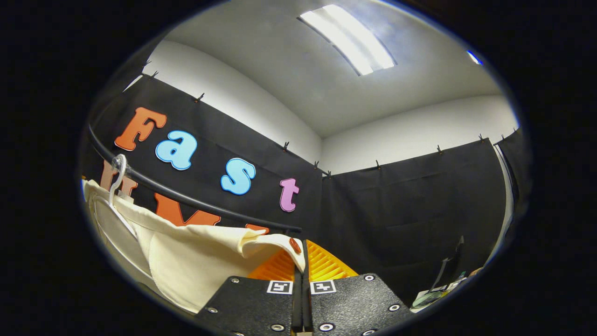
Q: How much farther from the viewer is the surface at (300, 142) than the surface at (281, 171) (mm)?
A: 1440
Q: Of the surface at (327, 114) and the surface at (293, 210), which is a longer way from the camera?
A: surface at (327, 114)
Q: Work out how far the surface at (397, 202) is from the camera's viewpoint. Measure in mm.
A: 983
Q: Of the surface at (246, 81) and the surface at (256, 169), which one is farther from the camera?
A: surface at (246, 81)
